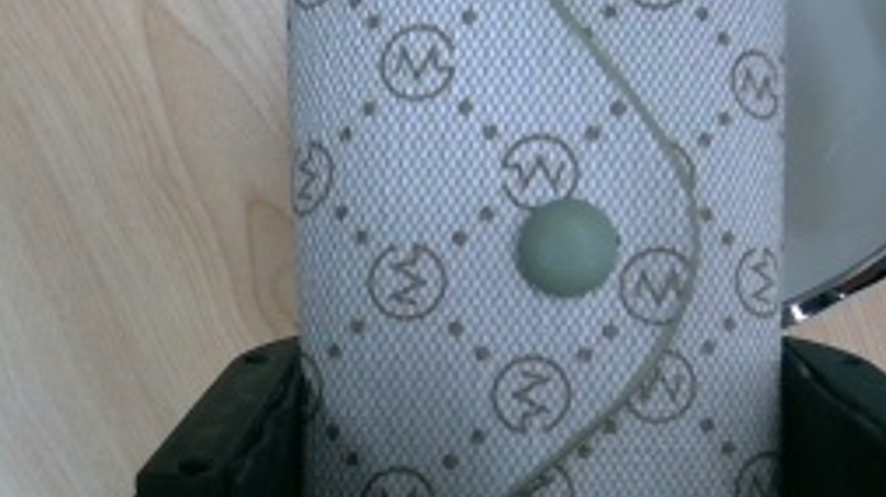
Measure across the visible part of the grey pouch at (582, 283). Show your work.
Real size ≈ 5.4 cm
Edges: (302, 283), (775, 283)
Size in pixels = 775 − 302 = 473 px
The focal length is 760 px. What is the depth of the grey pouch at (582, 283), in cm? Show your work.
Depth = focal length × real size ÷ size in pixels = 760 × 5.4 ÷ 473 = 8.7 cm
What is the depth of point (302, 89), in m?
0.085
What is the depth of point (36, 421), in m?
0.200
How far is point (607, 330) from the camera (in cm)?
8.3
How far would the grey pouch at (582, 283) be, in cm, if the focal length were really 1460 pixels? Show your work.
Depth = focal length × real size ÷ size in pixels = 1460 × 5.4 ÷ 473 = 16.7 cm
